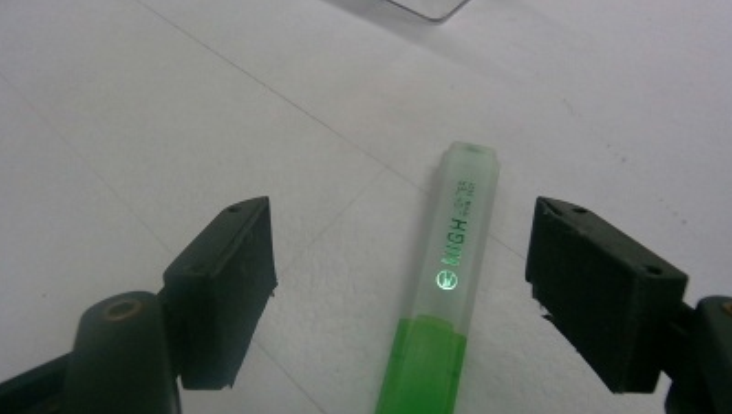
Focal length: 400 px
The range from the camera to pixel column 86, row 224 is 7.1 in.
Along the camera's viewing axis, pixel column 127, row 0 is 10.3 in out.
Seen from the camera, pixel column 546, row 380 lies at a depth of 5.6 in.
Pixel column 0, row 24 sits 10.1 in from the camera.
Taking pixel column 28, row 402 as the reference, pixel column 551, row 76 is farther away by 6.1 in.
